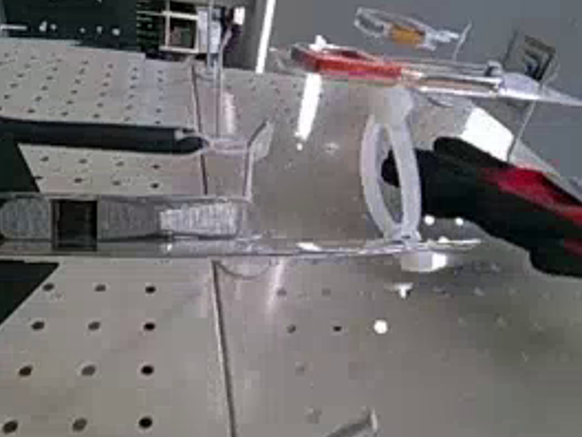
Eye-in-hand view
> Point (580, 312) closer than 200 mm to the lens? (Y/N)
N
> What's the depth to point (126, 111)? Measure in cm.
About 46.6 cm.
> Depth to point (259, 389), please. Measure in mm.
Estimated at 240 mm.
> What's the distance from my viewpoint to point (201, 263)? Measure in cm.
Around 30.8 cm.
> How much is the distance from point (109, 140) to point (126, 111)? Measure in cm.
My estimate is 25.0 cm.
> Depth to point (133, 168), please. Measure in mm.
It's about 380 mm away.
